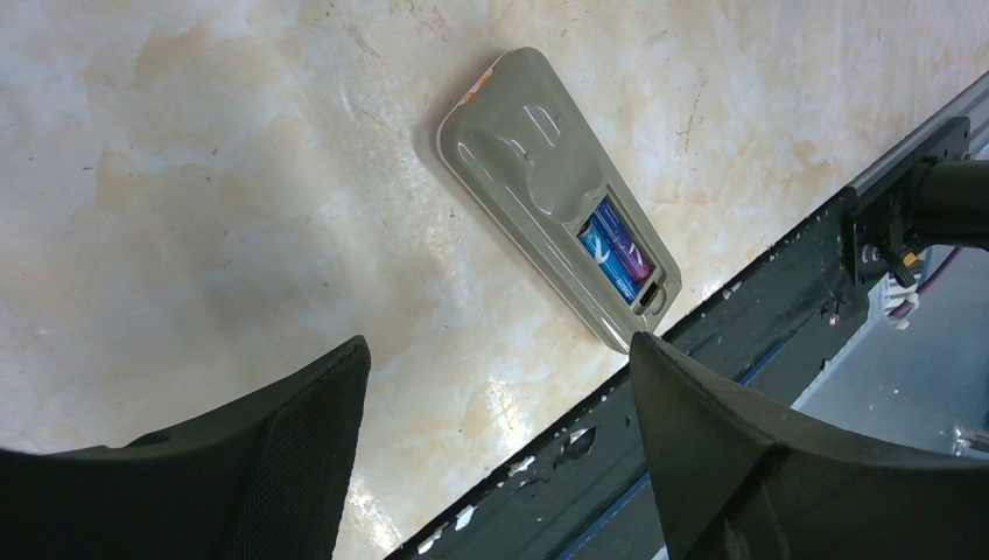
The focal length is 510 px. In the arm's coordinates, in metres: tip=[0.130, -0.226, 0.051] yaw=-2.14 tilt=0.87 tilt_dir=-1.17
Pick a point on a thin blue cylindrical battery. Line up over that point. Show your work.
Thin blue cylindrical battery: pixel (595, 245)
Spot straight below the gripper: (439, 316)
Gap right in the picture ≈ 0.055 m
Gap up in the picture ≈ 0.025 m
Picture right, in the arm's axes = (cos(yaw), sin(yaw)) = (cos(-2.14), sin(-2.14)) = (-0.539, -0.842)
Picture up, in the arm's axes = (-sin(yaw), cos(yaw)) = (0.842, -0.539)
Move = gap right × picture right + gap up × picture up = 0.055 × (-0.539, -0.842) + 0.025 × (0.842, -0.539) = (-0.009, -0.060) m
New position = tip + move = (0.130, -0.226) + (-0.009, -0.060) = (0.121, -0.286) m
Length of the move = √((-0.009)² + (-0.060)²) = 0.061 m
Lined up already (within 0.02 m)? 0.061 ≥ 0.02, so no
